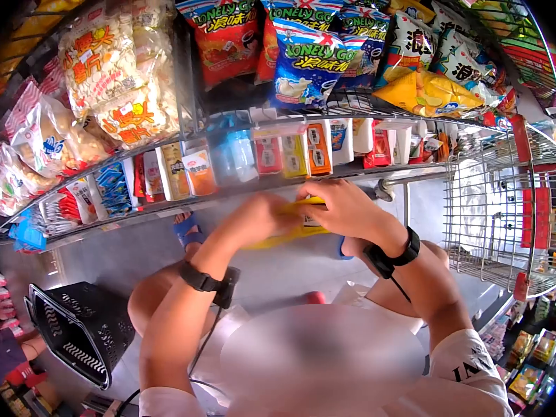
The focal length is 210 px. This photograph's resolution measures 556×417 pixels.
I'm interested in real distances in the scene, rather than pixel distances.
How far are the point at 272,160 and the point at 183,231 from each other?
44.6cm

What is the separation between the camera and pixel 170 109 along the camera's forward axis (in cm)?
31.9

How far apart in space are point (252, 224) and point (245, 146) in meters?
0.31

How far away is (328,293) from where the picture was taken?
0.80 meters

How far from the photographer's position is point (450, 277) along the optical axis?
0.26 m

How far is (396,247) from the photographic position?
0.28m

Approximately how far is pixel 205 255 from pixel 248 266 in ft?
1.75

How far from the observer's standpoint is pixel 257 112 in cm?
53.9

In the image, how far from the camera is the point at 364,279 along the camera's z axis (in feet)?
2.66

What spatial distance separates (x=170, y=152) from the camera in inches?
22.15

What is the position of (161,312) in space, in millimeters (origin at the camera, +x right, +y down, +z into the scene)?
(-166, 147, 245)

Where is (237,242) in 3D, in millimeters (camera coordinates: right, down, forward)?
(-57, 47, 294)

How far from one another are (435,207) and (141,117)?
119.7cm

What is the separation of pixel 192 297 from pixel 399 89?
1.819 ft

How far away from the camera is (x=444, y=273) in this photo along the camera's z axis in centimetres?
27.0

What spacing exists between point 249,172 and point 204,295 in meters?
0.38

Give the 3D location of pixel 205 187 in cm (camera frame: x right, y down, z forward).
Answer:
(-21.3, -6.2, 60.1)

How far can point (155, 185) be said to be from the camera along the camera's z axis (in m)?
0.57
